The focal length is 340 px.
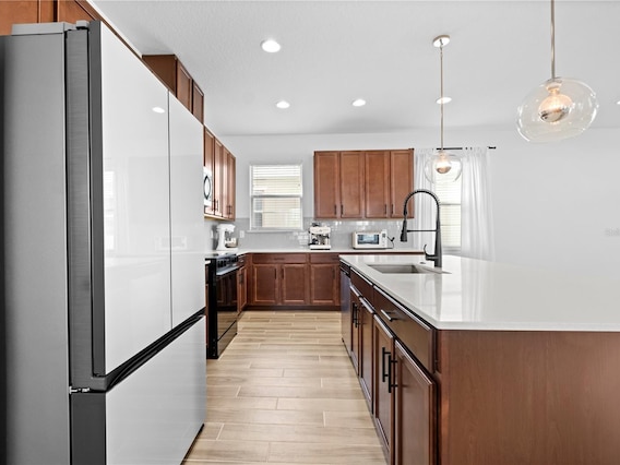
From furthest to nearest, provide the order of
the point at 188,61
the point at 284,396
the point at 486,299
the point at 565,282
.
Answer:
the point at 188,61
the point at 284,396
the point at 565,282
the point at 486,299

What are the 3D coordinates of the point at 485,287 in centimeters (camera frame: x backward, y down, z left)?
(-149, 24, -75)

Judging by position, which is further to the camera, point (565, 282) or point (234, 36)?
point (234, 36)

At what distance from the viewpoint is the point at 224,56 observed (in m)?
2.93

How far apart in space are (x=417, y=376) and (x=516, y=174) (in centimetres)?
539

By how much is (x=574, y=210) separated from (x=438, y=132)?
8.01ft

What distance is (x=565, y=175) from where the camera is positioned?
5.45m

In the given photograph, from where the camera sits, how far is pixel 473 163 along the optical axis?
5309mm

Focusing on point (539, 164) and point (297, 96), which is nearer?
point (297, 96)

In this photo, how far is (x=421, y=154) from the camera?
17.6ft

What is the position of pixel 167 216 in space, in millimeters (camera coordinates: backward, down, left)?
(-1395, -67, 606)

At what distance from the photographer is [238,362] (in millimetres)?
2862

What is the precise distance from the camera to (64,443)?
94 cm

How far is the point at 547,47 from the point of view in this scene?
2.97 meters

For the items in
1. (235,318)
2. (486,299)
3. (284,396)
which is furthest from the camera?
(235,318)

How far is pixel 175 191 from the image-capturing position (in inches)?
58.1

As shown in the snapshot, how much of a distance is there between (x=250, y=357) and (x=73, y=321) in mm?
2231

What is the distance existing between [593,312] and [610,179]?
5933mm

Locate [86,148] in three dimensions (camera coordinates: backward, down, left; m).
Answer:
(-0.94, -0.24, 0.65)

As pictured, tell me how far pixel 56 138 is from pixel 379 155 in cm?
458

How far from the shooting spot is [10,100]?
0.93 meters

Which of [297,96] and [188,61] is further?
[297,96]

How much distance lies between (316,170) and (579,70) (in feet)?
10.3
